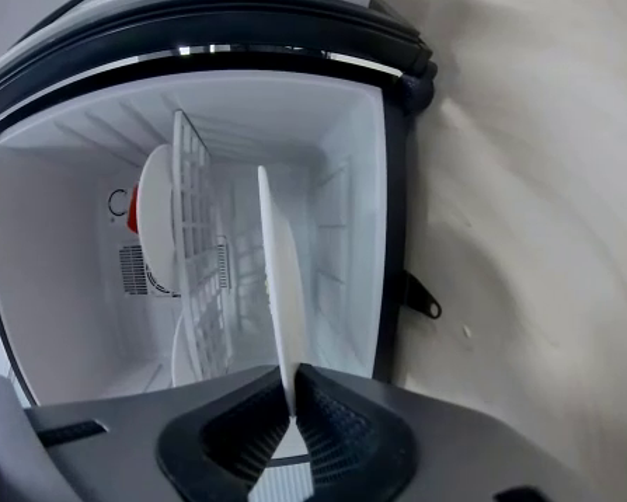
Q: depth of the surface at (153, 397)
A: Approx. 5.3 centimetres
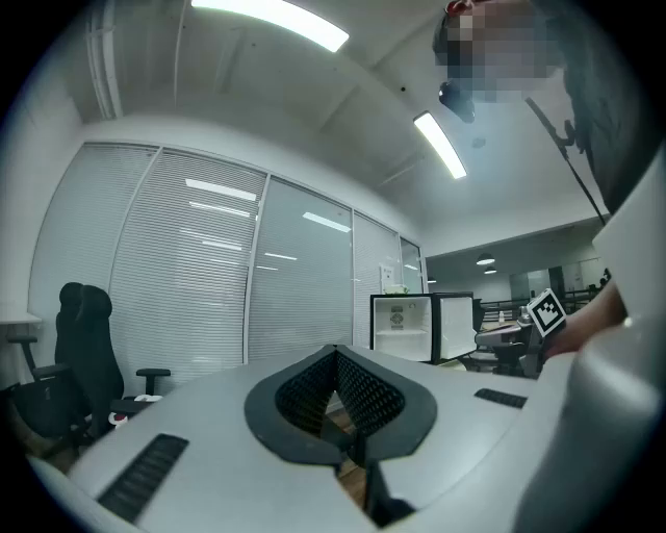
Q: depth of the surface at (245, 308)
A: Approx. 110.4 centimetres
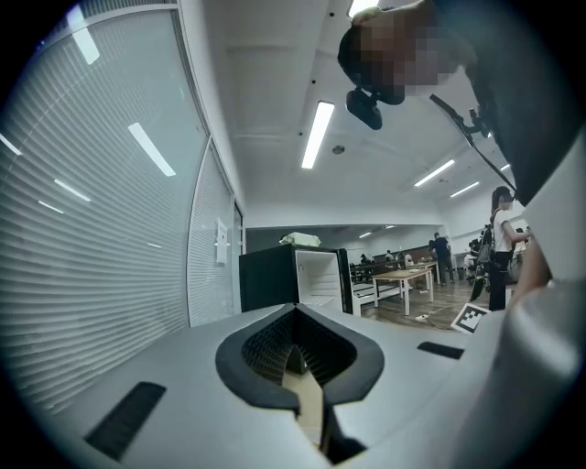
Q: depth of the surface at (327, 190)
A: Approx. 352.2 centimetres
